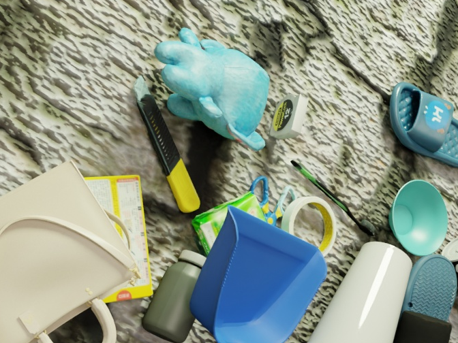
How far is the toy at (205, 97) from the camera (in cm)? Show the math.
Opposite edges: (154, 53), (267, 102)
True span ≈ 15.7 cm
Span in pixels = √((267 - 154)² + (102 - 53)²) = 123 px
Focal length ≈ 630 px
Distance = focal length · true span / span in pixels = 630 · 15.7 / 123 = 80.4 cm
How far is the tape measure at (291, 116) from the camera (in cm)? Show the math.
Opposite edges: (296, 94), (282, 139)
True span ≈ 6.6 cm
Span in pixels = √((296 - 282)² + (139 - 94)²) = 47 px
Distance = focal length · true span / span in pixels = 630 · 6.6 / 47 = 88.5 cm
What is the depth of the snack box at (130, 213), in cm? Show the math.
Opposite edges: (112, 175), (130, 299)
True span ≈ 15.2 cm
Span in pixels = √((130 - 112)² + (299 - 175)²) = 125 px
Distance = focal length · true span / span in pixels = 630 · 15.2 / 125 = 76.6 cm
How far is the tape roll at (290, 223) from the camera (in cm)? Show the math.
Opposite edges: (286, 208), (335, 238)
True span ≈ 8.3 cm
Span in pixels = √((335 - 286)² + (238 - 208)²) = 57 px
Distance = focal length · true span / span in pixels = 630 · 8.3 / 57 = 91.7 cm
